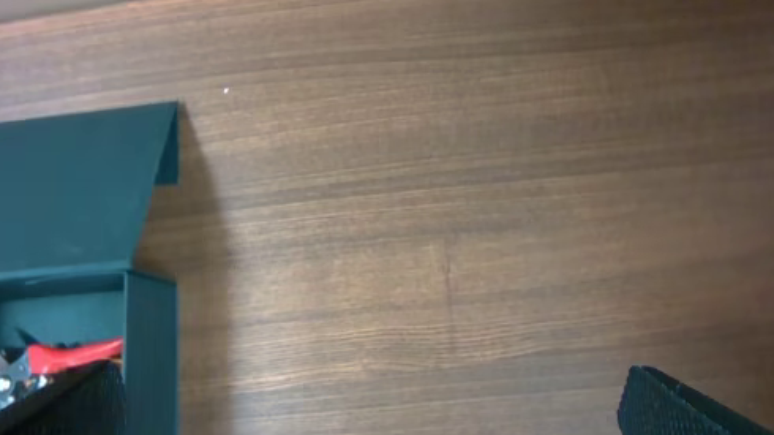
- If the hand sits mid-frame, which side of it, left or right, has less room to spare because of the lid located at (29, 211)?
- left
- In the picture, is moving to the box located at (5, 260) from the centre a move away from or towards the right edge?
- away from
